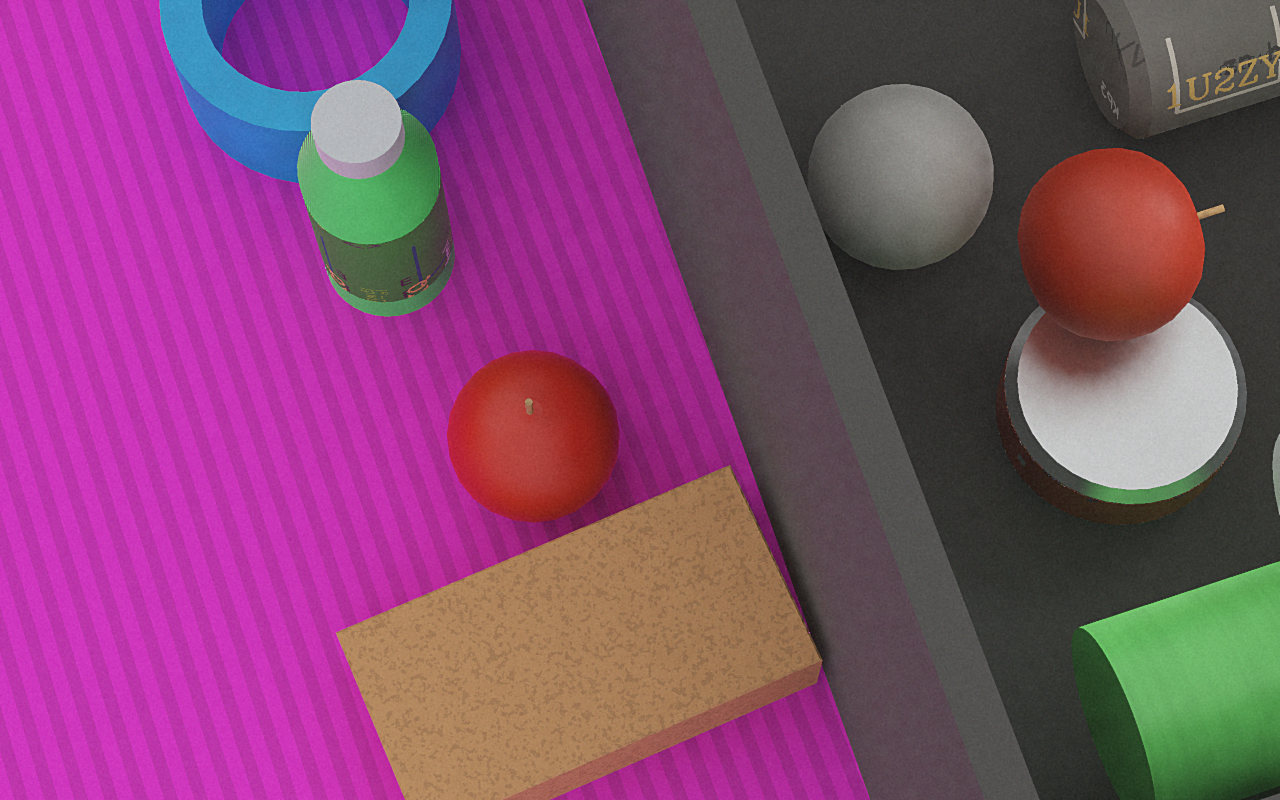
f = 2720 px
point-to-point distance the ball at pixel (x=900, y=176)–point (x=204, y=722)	31.0 centimetres
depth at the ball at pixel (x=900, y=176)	94.8 centimetres
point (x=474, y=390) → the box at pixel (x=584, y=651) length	9.9 centimetres
